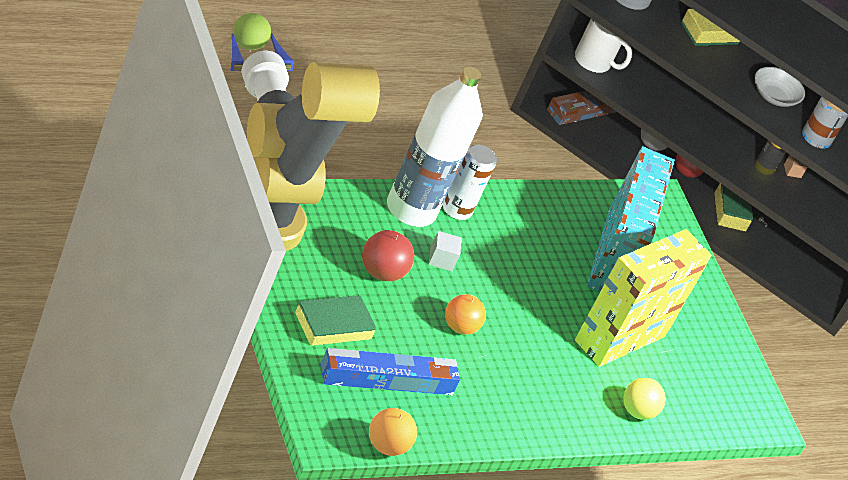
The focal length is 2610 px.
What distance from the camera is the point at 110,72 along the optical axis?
17.236ft

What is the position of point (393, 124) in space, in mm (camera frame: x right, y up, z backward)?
(-63, 240, -5418)

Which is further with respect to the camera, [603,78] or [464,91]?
[603,78]

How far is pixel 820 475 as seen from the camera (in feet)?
16.731

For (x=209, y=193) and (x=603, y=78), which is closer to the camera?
(x=209, y=193)

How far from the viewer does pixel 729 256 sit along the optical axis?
544.3 cm

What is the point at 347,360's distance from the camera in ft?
13.105

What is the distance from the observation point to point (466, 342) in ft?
13.648

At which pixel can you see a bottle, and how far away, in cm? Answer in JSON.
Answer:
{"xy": [437, 151], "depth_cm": 419.2}

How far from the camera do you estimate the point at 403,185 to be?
4269mm

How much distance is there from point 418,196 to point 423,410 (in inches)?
16.10

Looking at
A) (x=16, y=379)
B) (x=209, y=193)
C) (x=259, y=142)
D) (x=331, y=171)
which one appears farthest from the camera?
(x=331, y=171)

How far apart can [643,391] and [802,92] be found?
1.379 meters

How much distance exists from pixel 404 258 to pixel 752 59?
1479 mm

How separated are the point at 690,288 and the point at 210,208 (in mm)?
939

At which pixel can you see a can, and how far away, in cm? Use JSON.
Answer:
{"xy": [469, 182], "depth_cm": 428.9}

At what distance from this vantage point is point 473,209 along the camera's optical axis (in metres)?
4.345

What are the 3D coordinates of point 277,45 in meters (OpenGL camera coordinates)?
(-0.240, 0.319, -4.278)

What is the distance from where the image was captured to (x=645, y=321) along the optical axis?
4.203m
